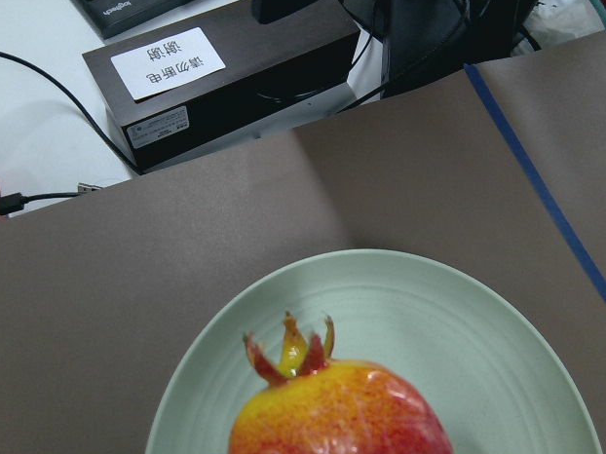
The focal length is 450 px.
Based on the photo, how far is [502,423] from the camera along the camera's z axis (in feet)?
0.823

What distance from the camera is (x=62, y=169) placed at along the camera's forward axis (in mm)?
392

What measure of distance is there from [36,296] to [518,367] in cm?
27.8

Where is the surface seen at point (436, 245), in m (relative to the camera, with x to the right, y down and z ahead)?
(0.088, 0.013, 0.296)

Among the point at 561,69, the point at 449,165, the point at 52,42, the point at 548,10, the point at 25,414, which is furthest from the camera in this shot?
the point at 548,10

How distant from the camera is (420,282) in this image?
264 millimetres

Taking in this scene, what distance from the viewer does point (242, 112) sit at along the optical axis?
1.328ft

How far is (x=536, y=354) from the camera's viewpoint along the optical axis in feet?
0.823

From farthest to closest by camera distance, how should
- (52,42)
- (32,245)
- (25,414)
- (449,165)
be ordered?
1. (52,42)
2. (449,165)
3. (32,245)
4. (25,414)

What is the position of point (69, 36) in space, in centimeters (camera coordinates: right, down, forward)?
(-23.3, -19.0, 44.7)

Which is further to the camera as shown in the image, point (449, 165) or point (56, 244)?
point (449, 165)

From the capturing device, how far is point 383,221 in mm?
299

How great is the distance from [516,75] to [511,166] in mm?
89

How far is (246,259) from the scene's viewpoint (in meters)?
0.278

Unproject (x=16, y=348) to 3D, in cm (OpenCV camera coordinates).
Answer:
(-15.7, 6.6, 24.5)

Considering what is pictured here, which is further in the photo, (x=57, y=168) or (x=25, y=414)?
(x=57, y=168)

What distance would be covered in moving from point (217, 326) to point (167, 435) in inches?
2.18

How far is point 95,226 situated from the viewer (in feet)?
0.907

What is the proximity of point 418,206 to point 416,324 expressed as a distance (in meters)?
0.084

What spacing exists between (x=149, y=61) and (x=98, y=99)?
89 mm

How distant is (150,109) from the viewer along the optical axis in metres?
0.352

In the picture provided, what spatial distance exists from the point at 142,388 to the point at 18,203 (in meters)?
0.213

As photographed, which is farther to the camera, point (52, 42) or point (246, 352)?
point (52, 42)
